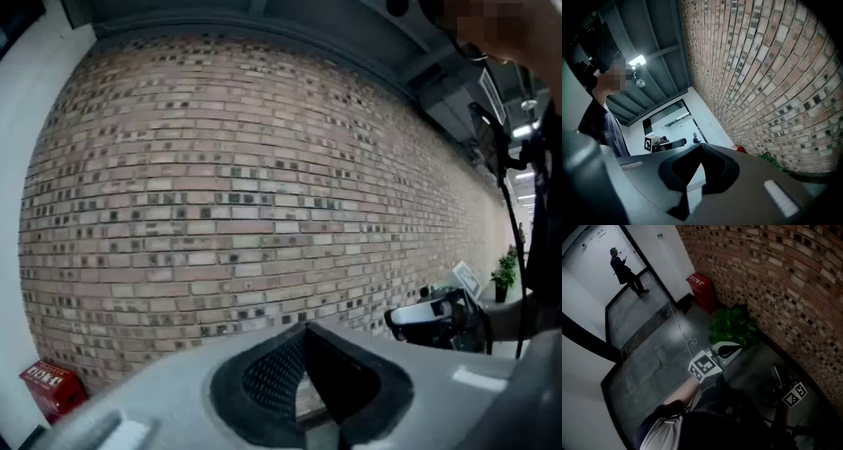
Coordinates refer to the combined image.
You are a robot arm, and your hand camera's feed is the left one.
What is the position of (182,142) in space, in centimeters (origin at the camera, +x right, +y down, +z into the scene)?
(-43.5, -36.2, 66.7)

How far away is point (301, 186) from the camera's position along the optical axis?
79.3cm

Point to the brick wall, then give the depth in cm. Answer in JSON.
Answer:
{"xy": [240, 176], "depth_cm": 71.9}

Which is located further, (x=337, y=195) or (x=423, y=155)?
(x=423, y=155)

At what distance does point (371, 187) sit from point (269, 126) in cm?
67.7

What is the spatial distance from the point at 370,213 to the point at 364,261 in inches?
11.26

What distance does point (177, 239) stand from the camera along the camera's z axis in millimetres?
616

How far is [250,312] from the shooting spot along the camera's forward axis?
64.7cm

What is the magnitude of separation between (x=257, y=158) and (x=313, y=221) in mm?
392

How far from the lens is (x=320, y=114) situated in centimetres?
89.5

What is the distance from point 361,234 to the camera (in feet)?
2.823

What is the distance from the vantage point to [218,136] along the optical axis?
2.343 feet

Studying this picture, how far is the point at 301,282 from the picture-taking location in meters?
0.727

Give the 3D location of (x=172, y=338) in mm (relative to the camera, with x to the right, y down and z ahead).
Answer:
(-463, 450, 546)

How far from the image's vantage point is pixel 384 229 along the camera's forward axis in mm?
921

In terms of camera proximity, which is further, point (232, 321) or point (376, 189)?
point (376, 189)

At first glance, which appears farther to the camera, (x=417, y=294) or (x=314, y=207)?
(x=417, y=294)

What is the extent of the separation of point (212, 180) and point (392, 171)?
1.139 meters
